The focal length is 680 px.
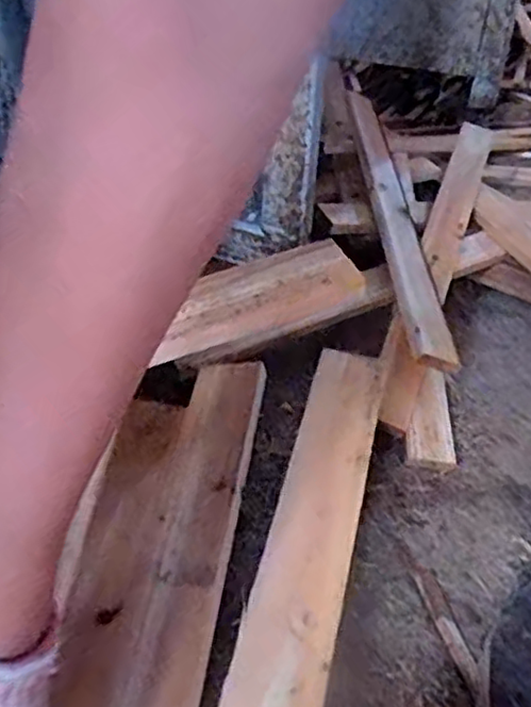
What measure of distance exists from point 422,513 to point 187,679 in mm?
273

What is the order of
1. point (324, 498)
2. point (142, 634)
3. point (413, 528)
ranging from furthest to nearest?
point (413, 528), point (324, 498), point (142, 634)

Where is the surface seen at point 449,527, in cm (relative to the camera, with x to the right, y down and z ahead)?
(14.6, 13.7, 57.9)

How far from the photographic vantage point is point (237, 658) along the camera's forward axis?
392 mm

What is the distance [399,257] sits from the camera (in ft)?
2.28

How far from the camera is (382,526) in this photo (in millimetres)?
570

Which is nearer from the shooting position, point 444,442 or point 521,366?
point 444,442

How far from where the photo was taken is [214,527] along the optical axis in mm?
439

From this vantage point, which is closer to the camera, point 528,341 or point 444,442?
point 444,442

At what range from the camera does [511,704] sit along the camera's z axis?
16.98 inches

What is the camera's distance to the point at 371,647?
19.19 inches

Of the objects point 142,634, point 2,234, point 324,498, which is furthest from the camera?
point 324,498

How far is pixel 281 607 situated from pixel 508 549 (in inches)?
9.24

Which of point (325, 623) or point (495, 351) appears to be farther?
point (495, 351)

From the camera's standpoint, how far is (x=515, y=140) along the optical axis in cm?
124.1

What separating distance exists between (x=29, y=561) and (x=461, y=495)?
45.7 centimetres

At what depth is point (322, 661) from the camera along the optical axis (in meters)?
0.40

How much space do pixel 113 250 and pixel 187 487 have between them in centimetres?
28.7

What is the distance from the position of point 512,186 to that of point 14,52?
80.4 cm

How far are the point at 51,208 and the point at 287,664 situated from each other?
11.80 inches

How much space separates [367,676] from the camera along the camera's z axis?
1.545 ft

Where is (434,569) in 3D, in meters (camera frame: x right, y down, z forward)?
(0.126, 0.160, 0.546)

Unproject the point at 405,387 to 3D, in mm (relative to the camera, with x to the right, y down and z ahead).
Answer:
(128, 28, 643)
